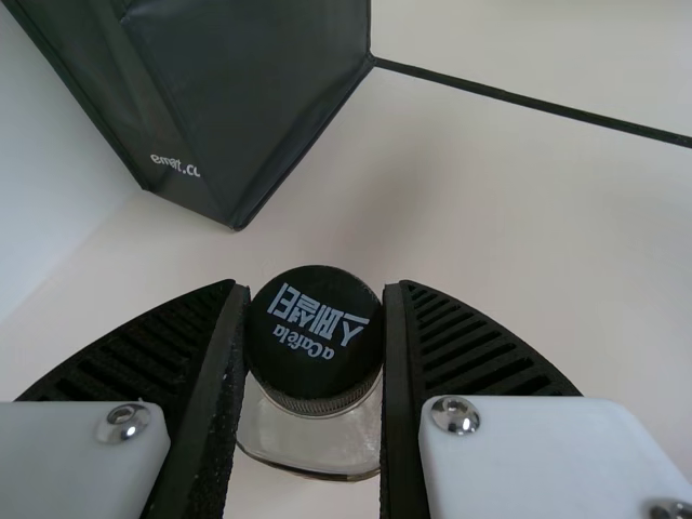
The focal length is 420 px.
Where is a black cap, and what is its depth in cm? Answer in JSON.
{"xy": [314, 341], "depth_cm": 11.3}
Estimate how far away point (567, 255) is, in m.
0.36
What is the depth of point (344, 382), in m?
0.11
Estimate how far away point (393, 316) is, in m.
0.11
